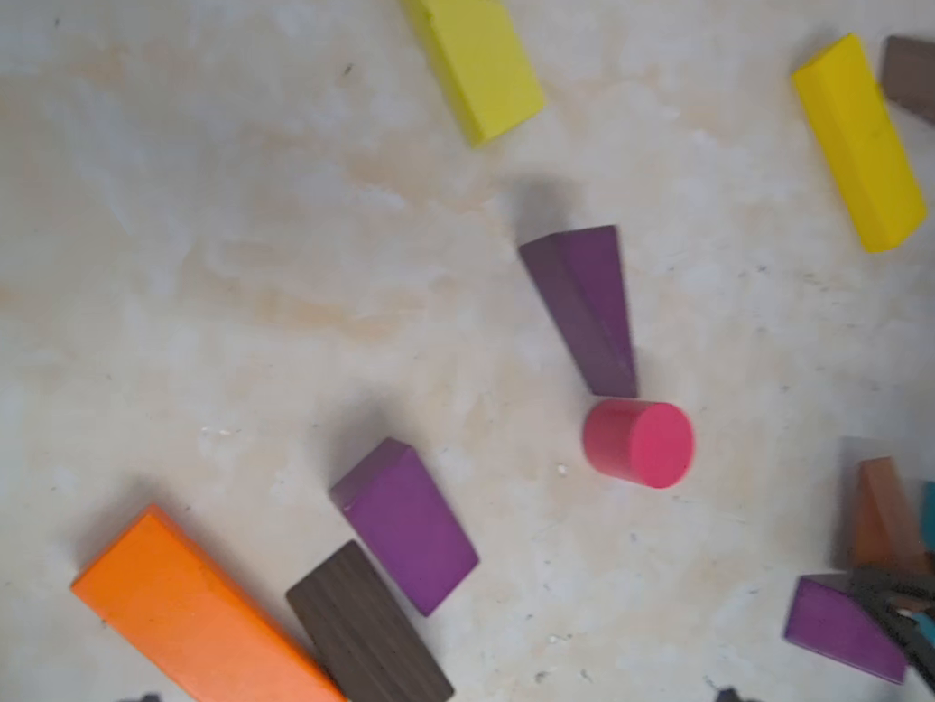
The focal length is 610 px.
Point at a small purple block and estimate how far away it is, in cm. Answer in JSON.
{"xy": [390, 500], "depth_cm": 19.6}
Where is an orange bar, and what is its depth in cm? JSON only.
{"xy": [155, 586], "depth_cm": 18.0}
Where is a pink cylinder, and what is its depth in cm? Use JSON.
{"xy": [636, 436], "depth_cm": 21.7}
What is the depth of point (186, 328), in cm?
19.3
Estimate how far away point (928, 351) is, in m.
0.313
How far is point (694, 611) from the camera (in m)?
0.264
